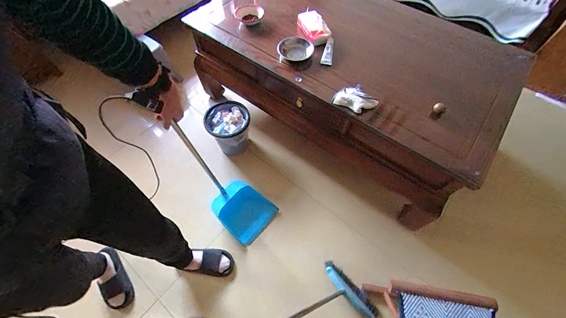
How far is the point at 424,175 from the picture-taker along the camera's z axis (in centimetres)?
93.0

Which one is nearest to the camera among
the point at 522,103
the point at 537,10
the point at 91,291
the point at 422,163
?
the point at 422,163

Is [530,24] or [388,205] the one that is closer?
[388,205]

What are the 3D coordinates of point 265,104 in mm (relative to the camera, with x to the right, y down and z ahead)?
(-93, -287, 1290)

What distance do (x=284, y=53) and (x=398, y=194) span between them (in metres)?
0.807

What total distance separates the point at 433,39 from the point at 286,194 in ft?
3.315

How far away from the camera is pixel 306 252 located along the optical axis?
1.204 m

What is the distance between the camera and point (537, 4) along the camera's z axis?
142.5cm

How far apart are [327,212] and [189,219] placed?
70.4cm

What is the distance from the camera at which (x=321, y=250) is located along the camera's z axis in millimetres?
1208

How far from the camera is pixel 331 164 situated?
128.1 centimetres

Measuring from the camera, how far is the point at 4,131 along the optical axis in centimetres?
32.7

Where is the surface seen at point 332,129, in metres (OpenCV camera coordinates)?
(0.218, -0.129, 1.091)

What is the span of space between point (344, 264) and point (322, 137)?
610 millimetres

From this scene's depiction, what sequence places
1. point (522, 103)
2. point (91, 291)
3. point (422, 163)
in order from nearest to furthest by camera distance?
1. point (422, 163)
2. point (91, 291)
3. point (522, 103)

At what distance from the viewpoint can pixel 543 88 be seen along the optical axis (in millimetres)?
1814

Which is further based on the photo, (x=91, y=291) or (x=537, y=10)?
(x=537, y=10)

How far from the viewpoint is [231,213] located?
1236mm

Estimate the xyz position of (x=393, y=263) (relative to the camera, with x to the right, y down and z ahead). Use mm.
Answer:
(518, 487, 1154)

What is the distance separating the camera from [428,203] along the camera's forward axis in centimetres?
103.2

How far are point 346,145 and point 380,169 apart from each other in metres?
0.178

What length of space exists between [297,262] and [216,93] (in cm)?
119.6

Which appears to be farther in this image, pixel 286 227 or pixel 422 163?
pixel 286 227
